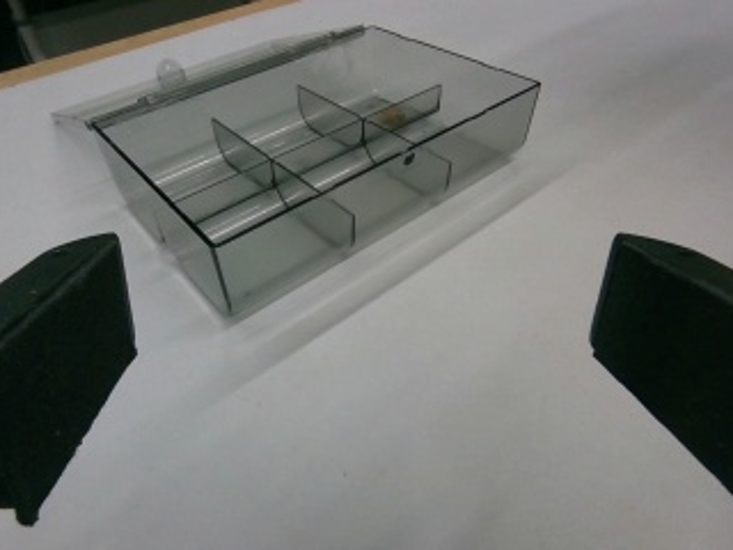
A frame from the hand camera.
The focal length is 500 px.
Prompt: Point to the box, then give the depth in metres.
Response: [218, 246], 0.166 meters

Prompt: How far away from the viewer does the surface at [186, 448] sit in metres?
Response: Roughly 0.161 meters from the viewpoint.

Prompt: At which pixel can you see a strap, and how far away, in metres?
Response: This image doesn't seem to have a strap in it.

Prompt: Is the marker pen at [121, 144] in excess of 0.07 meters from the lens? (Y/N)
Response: There isn't a marker pen in this view.

